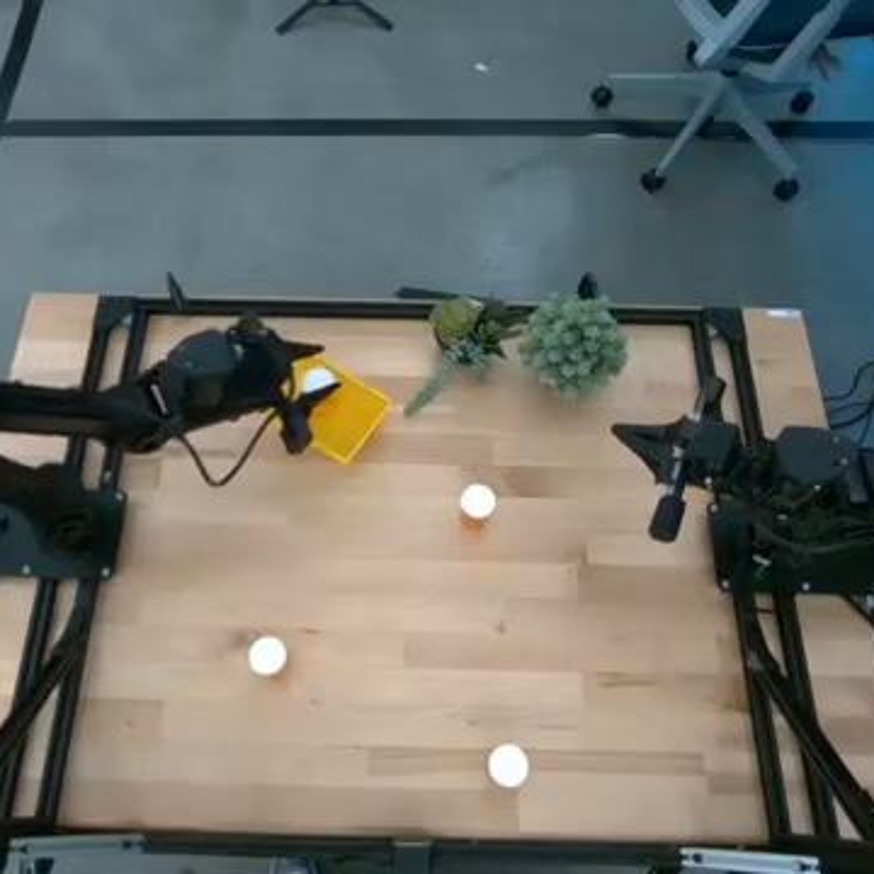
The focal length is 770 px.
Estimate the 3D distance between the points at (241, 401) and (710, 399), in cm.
52.5
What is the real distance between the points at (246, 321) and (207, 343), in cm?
12.0
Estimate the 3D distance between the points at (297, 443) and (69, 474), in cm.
28.2
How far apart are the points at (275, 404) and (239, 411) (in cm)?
4.9
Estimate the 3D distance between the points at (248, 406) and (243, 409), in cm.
0.6
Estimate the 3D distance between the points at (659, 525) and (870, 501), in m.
0.211
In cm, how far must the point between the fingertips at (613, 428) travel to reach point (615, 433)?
0.9
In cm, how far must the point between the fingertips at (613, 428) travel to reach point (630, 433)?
1.9
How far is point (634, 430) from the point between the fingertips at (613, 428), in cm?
2.5
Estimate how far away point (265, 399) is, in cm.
91.5
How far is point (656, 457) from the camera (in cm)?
84.1
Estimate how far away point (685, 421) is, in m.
0.843
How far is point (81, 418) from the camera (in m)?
0.794
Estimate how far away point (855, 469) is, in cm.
79.9
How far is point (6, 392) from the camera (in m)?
0.742
